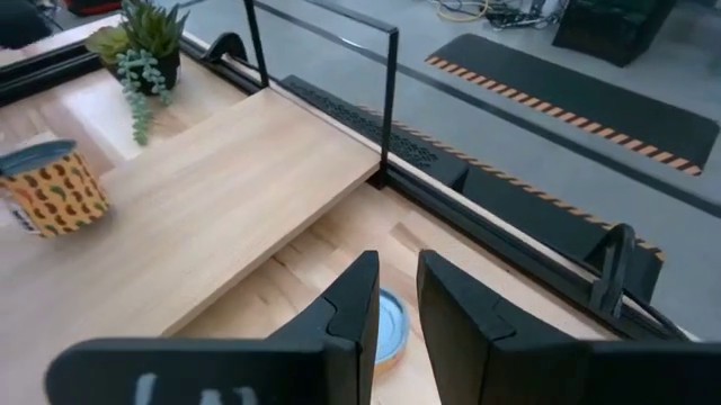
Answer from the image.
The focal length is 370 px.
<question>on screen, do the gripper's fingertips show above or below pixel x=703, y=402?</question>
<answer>In the photo, the gripper's fingertips are above pixel x=703, y=402.</answer>
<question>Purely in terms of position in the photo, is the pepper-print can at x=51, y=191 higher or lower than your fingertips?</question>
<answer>In the photo, the pepper-print can at x=51, y=191 appears higher than the fingertips.</answer>
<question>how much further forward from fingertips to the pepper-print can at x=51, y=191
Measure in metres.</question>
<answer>0.170 metres or so.</answer>
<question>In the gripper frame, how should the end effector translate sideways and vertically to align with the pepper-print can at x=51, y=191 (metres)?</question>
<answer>It's 0.255 metres left and 0.034 metres down in the gripper's frame.</answer>
